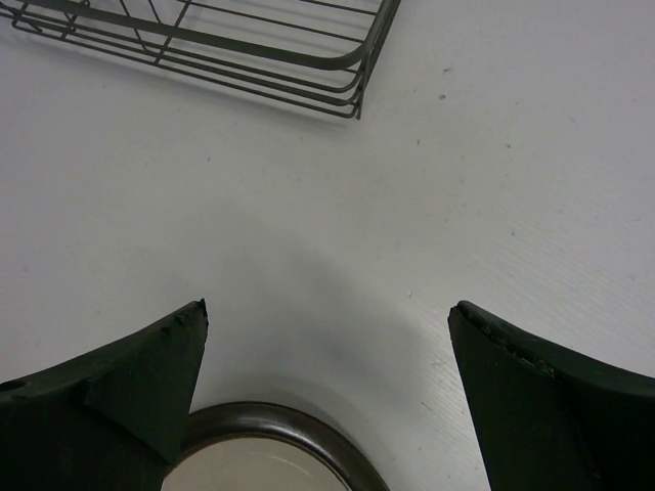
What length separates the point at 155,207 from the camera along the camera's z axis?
0.346 meters

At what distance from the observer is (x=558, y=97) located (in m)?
0.321

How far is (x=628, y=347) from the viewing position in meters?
0.276

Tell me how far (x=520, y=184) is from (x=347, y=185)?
0.136 metres

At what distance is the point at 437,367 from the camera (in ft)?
0.951

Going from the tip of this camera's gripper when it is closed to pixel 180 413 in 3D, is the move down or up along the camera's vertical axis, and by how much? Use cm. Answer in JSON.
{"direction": "down", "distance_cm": 2.7}

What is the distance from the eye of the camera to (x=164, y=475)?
0.366 ft

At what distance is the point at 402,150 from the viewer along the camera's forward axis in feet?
1.079

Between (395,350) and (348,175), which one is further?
(348,175)

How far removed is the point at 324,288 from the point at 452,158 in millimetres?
148

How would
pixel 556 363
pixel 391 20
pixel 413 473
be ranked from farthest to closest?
pixel 391 20, pixel 413 473, pixel 556 363

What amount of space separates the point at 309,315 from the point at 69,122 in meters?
0.295

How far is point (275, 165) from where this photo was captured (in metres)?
0.340

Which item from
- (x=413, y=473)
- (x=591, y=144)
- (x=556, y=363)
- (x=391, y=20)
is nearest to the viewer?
(x=556, y=363)

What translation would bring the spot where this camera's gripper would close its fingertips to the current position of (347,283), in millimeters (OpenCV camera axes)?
(18, 3, 162)

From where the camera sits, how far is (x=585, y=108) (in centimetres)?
31.6

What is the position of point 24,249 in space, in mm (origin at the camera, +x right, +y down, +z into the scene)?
(-268, -1, 353)

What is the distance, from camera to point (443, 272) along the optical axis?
0.996 ft

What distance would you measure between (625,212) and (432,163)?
0.489 ft

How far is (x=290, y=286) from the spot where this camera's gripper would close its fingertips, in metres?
0.170

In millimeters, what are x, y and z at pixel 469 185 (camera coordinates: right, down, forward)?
(113, -51, 315)

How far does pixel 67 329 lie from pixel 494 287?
34.6 cm

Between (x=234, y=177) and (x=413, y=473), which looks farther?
(x=234, y=177)

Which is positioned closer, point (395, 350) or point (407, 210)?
point (395, 350)

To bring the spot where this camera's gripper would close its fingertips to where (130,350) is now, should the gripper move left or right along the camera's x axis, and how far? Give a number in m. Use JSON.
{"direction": "left", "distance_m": 0.046}

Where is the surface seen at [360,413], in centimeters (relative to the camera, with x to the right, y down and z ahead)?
(2.5, 11.9, 29.0)

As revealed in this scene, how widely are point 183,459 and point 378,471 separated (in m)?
0.135
